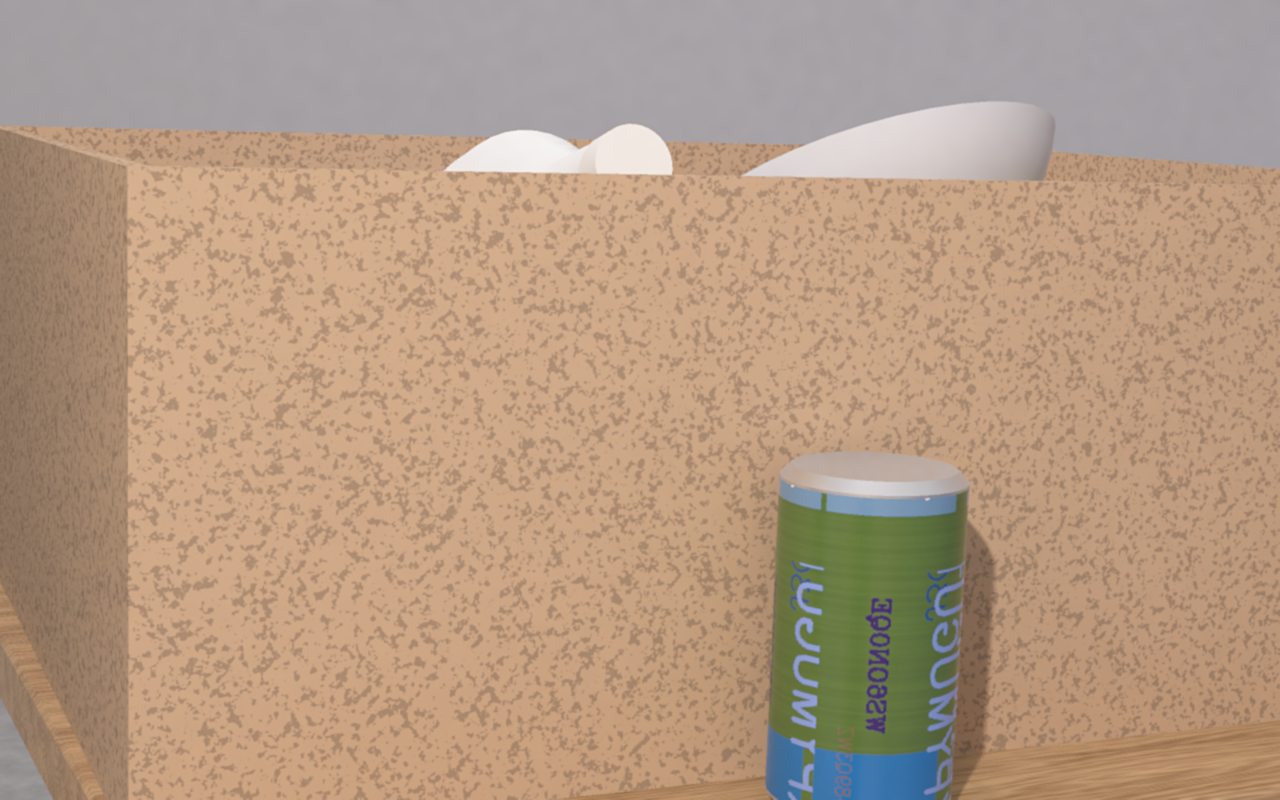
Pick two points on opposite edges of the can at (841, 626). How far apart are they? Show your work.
Physical size ≈ 6.5 cm
Opposite edges: (772, 623), (960, 632)
Apparent size = √((960 - 772)² + (632 - 623)²) = 188 px
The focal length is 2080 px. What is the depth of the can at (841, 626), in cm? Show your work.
Depth = focal length × physical size / apparent size = 2080 × 6.5 / 188 = 71.9 cm
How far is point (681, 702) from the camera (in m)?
0.750
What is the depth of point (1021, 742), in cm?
81.2
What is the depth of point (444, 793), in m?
0.719
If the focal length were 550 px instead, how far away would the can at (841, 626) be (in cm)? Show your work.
Depth = focal length × physical size / apparent size = 550 × 6.5 / 188 = 19.0 cm
